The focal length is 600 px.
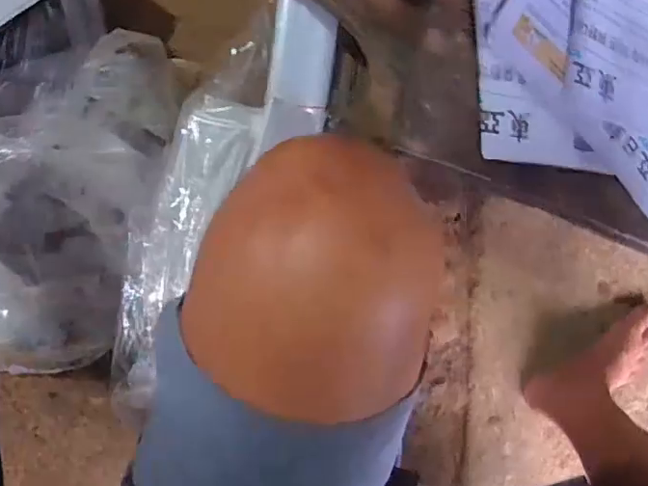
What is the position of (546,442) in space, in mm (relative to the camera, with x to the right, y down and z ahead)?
(359, 298, 846)

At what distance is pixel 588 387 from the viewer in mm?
811

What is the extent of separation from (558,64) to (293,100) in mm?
297

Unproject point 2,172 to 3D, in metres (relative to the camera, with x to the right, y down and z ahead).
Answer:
(-0.290, -0.068, 0.483)

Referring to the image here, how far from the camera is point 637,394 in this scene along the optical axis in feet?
2.898

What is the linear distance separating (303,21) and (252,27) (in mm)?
58

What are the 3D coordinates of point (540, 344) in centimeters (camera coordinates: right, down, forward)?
(31.1, 13.6, 79.3)

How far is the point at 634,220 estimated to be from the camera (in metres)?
0.565

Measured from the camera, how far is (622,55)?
512 mm

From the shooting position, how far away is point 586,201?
555 mm

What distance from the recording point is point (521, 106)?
50.5 cm

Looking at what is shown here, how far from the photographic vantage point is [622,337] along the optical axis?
795 mm

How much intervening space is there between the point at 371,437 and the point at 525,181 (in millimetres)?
315

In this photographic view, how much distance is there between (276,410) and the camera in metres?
0.283

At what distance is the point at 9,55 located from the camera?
54.4cm
